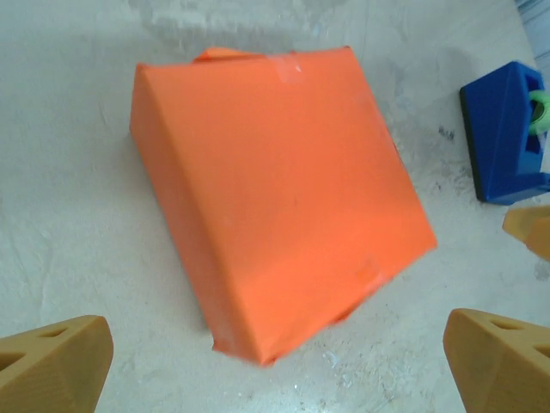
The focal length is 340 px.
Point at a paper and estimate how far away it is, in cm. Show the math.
Location: (275, 189)
Opposite edges: (232, 50), (335, 322)
Apparent size = sqrt((335 - 232)^2 + (322 - 50)^2) = 291 px
Real size: about 15.8 cm
Distance = focal length * real size / apparent size = 340 * 15.8 / 291 = 18.5 cm
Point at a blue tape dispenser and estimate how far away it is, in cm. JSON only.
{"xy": [507, 142], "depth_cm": 37.0}
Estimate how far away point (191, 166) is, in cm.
15.6
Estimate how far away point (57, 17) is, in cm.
21.3
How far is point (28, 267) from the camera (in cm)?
17.8
